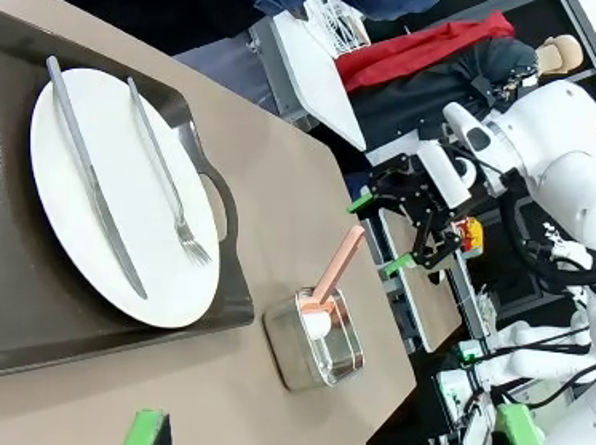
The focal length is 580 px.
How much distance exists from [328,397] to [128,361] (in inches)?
15.56

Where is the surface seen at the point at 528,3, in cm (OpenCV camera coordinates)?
(206.5, -202.8, 476.9)

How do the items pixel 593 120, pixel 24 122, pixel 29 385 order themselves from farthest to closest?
1. pixel 593 120
2. pixel 24 122
3. pixel 29 385

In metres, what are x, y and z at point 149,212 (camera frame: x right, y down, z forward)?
(-0.143, -0.010, 0.549)

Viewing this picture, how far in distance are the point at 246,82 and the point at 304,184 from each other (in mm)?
2303

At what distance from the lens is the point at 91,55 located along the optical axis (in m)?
0.517

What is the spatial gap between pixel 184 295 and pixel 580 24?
4.965m

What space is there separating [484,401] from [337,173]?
1523mm

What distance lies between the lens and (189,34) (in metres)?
1.154

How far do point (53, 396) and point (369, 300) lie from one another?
2.786 feet

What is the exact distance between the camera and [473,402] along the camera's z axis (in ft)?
7.086

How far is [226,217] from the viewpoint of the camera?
0.718 meters

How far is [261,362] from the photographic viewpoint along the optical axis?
0.656 meters

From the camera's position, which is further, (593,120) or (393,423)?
(393,423)

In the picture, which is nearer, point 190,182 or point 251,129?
point 190,182

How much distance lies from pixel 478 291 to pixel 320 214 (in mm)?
3822

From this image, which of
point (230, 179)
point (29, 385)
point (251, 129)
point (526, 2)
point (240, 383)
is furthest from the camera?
point (526, 2)

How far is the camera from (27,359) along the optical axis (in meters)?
0.349

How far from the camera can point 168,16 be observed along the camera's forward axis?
1.118m

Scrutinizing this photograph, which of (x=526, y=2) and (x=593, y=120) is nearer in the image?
(x=593, y=120)

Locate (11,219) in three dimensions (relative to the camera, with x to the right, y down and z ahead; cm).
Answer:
(-20.8, -0.5, 38.9)

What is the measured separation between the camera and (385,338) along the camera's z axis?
1.165 meters

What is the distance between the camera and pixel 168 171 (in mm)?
587
